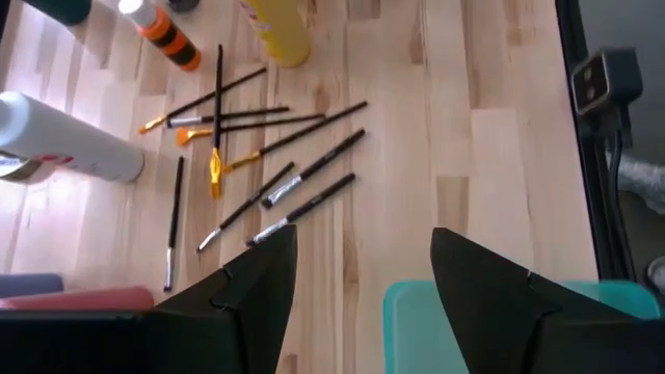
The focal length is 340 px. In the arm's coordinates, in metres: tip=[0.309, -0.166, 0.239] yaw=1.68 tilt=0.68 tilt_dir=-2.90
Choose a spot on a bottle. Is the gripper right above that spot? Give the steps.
Bottle: pixel (45, 135)
Spot straight below the gripper: (372, 284)
Offset right in the image ≈ -0.272 m
Offset up in the image ≈ 0.119 m
Image right, in the arm's axes = (cos(yaw), sin(yaw)) = (cos(1.68), sin(1.68)) = (-0.109, 0.994)
Image up, in the arm's axes = (-sin(yaw), cos(yaw)) = (-0.994, -0.109)
Move = offset right × image right + offset up × image up = -0.272 × (-0.109, 0.994) + 0.119 × (-0.994, -0.109) = (-0.089, -0.283) m
Target = tip + move = (0.309, -0.166) + (-0.089, -0.283) = (0.220, -0.449) m
Length of the move = √((-0.089)² + (-0.283)²) = 0.297 m
Lined up (within 0.02 m)? 0.297 ≥ 0.02, so no
